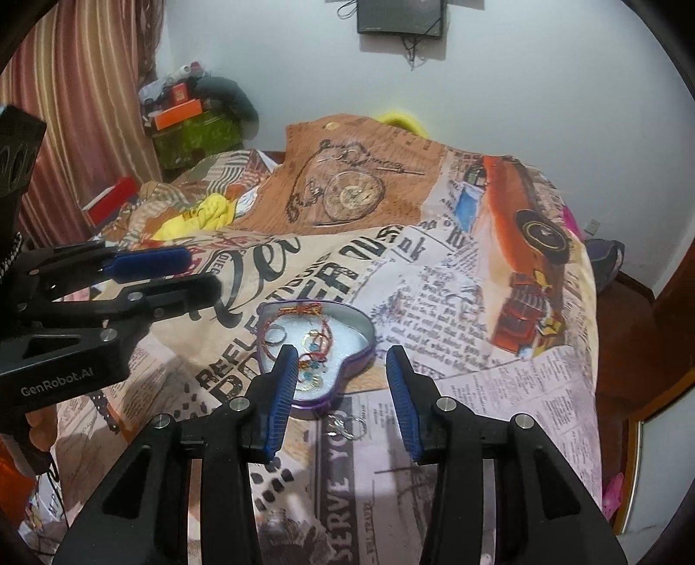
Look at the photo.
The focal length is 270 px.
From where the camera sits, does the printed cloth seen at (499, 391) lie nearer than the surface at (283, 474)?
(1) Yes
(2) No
2
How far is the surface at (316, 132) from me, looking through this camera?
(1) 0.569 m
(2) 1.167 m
1
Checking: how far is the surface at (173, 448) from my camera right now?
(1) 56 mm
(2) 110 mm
1
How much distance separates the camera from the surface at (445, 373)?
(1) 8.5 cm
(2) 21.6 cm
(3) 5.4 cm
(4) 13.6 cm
2
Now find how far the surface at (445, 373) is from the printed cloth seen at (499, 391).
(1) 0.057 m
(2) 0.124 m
1
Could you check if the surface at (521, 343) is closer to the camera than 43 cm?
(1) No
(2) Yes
2
